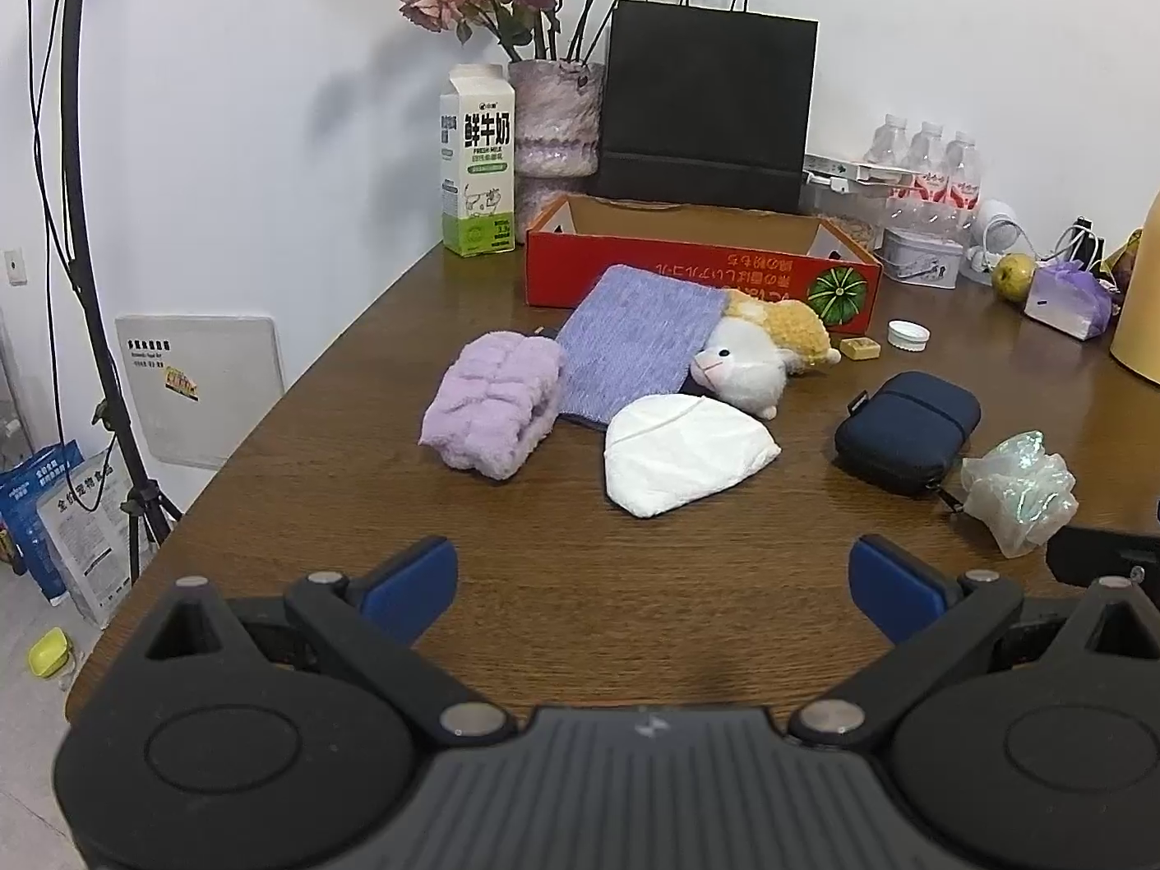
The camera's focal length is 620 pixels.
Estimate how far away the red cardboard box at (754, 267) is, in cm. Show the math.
Actual span ≈ 32.1 cm
Edge pixels: (527, 247), (879, 278)
Span in the image = √((879 - 527)² + (278 - 247)²) = 353 px
Depth = focal length · actual span / span in the image = 620 · 32.1 / 353 = 56.4 cm
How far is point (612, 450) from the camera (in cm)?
32.2
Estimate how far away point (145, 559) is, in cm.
65.2
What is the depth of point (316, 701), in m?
0.055
